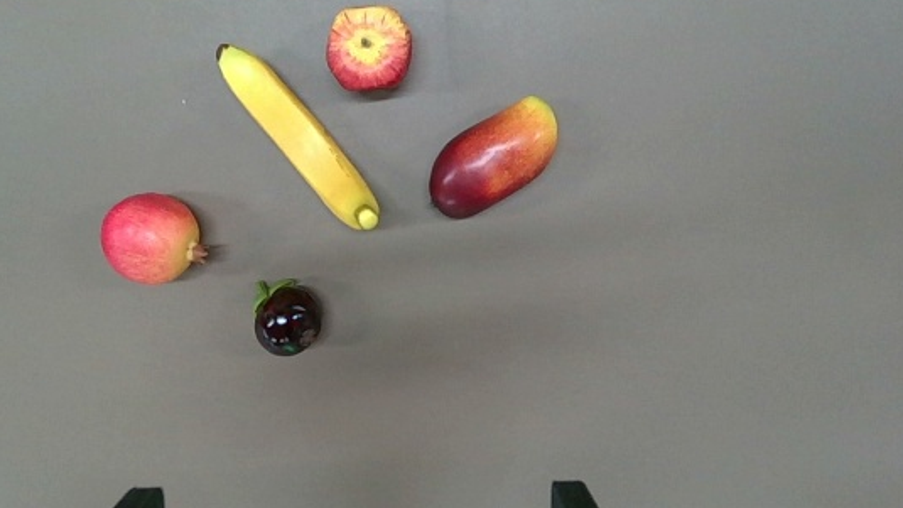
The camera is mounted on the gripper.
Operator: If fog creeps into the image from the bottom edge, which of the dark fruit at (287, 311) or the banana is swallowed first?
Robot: the dark fruit
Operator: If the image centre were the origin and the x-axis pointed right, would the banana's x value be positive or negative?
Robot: negative
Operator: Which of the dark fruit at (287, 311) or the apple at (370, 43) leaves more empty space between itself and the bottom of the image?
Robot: the apple
